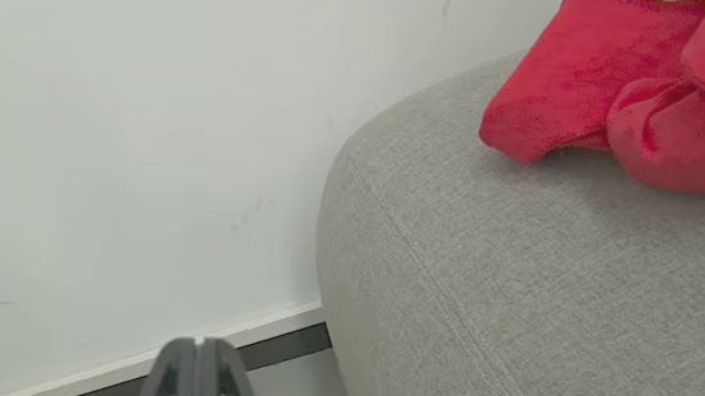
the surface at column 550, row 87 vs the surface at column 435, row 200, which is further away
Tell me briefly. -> Looks like the surface at column 435, row 200.
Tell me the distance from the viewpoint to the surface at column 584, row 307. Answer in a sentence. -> That's 0.266 m.
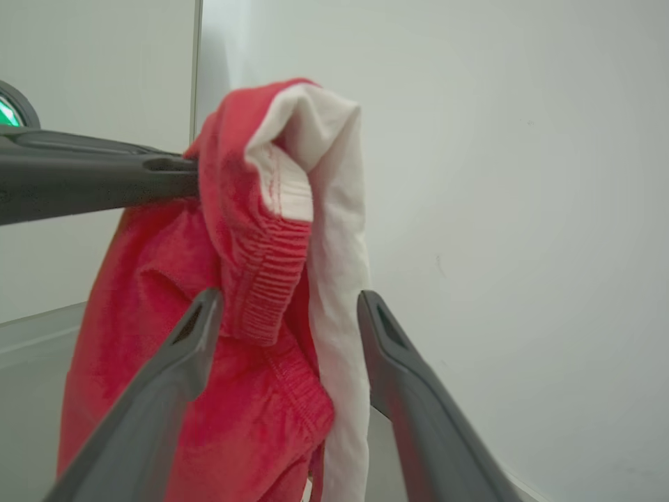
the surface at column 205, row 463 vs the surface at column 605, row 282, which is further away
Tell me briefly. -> Looks like the surface at column 605, row 282.
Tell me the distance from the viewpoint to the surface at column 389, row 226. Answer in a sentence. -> That's 0.675 m.
